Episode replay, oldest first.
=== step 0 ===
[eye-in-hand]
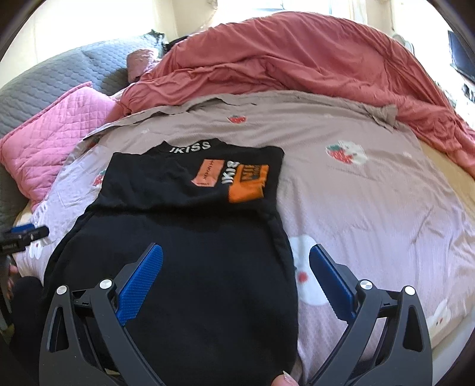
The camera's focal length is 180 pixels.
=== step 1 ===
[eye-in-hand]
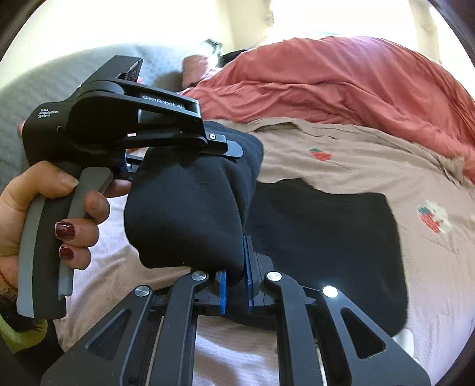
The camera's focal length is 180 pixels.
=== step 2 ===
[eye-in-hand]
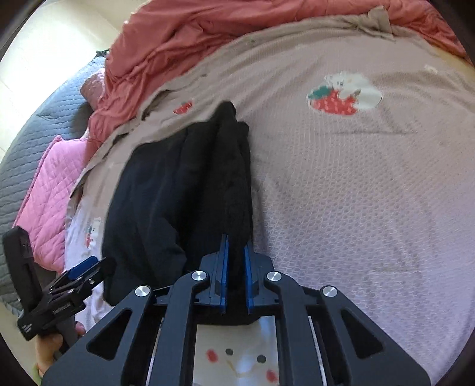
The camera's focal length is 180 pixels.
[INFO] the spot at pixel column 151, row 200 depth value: 16.4 cm
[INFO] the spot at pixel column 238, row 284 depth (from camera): 11.3 cm
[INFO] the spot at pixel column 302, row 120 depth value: 18.4 cm
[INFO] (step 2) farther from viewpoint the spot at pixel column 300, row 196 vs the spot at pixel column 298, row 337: The spot at pixel column 300, row 196
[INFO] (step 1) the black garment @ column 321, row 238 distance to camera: 20.2 cm
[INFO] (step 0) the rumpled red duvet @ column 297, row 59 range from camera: 52.6 cm
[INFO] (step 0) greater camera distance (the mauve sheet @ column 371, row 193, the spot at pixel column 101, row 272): The mauve sheet @ column 371, row 193
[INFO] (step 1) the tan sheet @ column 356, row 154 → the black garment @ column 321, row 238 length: 30.4 cm
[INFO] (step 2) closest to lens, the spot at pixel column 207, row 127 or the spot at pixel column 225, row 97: The spot at pixel column 207, row 127
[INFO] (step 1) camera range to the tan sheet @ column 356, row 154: 37.6 cm
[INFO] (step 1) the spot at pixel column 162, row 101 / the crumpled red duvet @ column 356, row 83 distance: 63.4 cm
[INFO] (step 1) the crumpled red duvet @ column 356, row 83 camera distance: 41.7 cm
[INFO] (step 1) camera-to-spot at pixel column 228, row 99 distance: 57.0 cm
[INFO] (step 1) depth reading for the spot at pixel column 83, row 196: 7.9 cm
